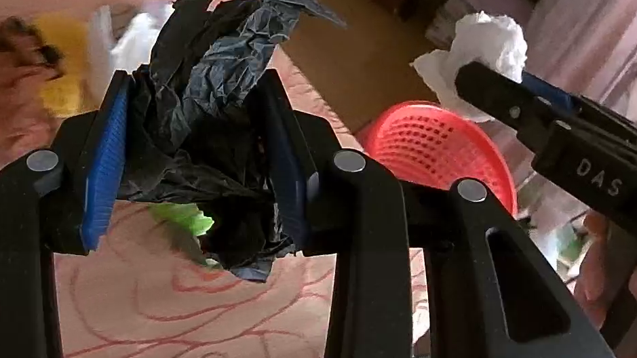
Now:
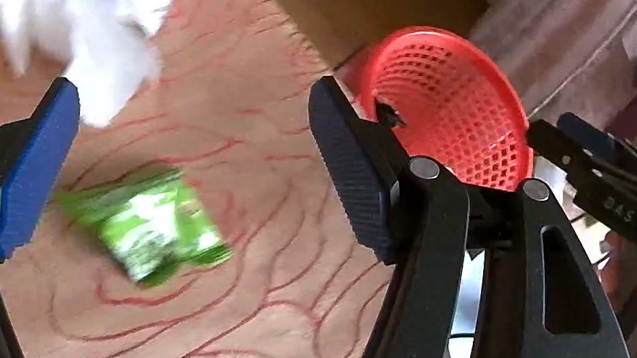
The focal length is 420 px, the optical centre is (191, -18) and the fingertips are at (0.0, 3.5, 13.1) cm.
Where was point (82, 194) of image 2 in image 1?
[173, 199]
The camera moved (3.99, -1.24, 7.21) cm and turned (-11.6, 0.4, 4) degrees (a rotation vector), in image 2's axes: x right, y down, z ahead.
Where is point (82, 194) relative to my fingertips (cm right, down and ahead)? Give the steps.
Match in image 1: (173, 199)
Lens distortion: too large to triangulate
Estimated depth ≈ 16.6 cm
Right of the camera ≈ -4.9 cm
Down from the camera ≈ 9.5 cm
From the fingertips = (right, down, depth) - fingertips = (-4.9, 9.5, 16.6) - (0.0, 3.5, 13.1) = (-4.9, 6.0, 3.5) cm
Between the fingers? no
